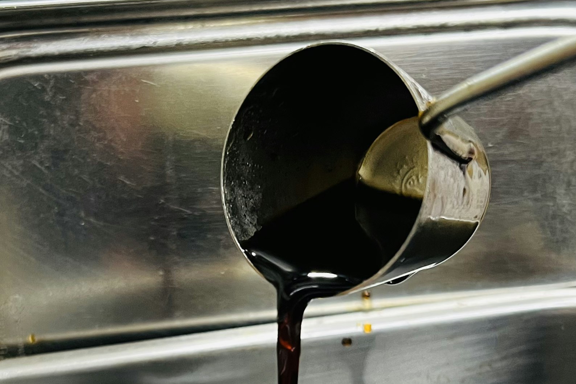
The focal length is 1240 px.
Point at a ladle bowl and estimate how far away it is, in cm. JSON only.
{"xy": [349, 146], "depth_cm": 29.6}
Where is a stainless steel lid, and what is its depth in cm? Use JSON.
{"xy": [145, 111], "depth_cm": 34.2}
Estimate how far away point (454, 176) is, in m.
0.266
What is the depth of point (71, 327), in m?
0.359
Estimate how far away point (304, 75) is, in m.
0.295
